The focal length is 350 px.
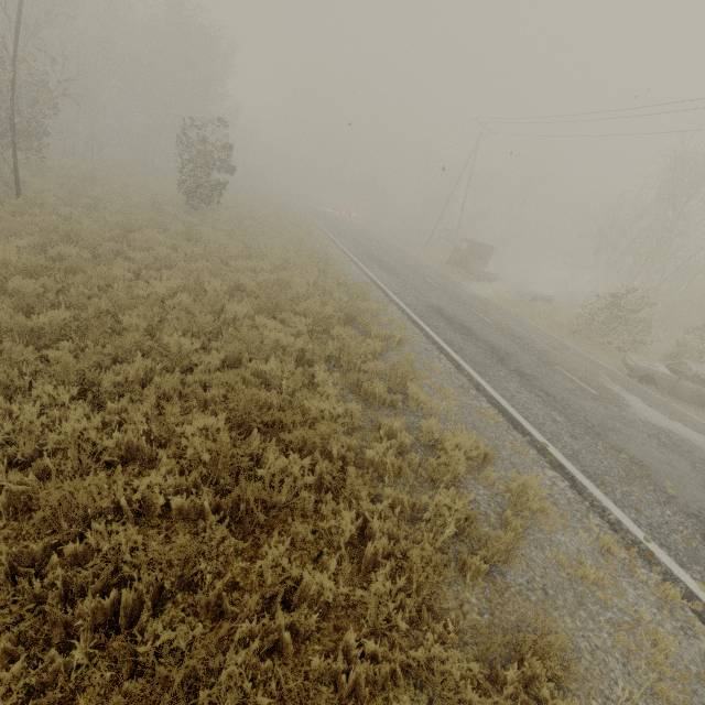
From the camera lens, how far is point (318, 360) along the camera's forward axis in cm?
770

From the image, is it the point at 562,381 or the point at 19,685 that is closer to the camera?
the point at 19,685

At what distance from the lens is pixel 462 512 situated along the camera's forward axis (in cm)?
438

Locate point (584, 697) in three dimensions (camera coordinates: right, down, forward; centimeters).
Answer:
(207, 308, 314)

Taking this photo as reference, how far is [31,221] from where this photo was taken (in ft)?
35.8

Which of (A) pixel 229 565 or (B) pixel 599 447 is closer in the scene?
(A) pixel 229 565

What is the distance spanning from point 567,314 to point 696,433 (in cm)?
1364

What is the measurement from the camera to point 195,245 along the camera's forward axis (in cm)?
1382

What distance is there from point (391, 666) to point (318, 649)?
647mm

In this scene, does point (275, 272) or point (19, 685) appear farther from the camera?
point (275, 272)

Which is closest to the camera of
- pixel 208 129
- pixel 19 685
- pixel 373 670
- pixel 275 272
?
pixel 19 685

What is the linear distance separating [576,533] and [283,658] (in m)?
4.24

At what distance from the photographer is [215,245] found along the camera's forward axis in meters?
13.5

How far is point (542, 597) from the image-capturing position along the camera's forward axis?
3.93m

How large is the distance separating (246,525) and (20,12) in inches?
655

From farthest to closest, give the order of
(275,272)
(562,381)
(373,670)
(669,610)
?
(275,272), (562,381), (669,610), (373,670)

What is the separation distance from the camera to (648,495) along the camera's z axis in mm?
5922

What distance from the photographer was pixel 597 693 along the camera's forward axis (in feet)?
10.5

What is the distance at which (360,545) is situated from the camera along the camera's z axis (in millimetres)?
4090

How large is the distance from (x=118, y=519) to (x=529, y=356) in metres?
11.1

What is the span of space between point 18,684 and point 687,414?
14526 mm
